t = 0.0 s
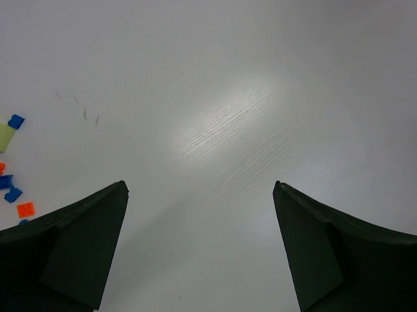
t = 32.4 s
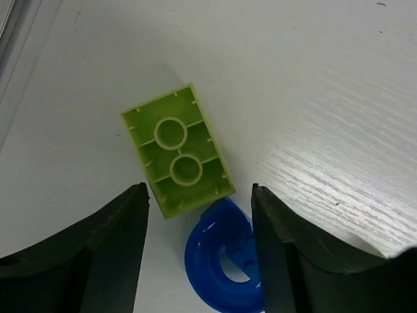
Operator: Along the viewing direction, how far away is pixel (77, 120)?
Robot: Approx. 165 mm
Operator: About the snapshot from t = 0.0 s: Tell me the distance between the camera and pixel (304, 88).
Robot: Approx. 396 mm
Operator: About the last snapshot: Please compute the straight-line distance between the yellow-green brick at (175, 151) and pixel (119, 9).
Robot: Approx. 68 mm
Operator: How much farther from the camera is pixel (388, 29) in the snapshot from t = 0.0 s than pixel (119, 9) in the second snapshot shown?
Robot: 280 mm
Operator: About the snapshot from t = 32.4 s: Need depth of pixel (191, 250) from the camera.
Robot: Approx. 163 mm
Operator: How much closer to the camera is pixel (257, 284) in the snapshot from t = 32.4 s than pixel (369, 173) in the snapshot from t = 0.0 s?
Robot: 252 mm
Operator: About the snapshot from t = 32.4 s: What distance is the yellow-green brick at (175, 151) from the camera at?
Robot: Approx. 148 mm
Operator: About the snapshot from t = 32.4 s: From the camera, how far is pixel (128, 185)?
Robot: Approx. 169 mm
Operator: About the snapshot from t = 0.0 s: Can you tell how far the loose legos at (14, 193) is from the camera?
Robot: Approx. 304 mm
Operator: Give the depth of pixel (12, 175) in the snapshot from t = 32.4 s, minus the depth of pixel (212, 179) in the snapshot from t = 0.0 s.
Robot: -189 mm
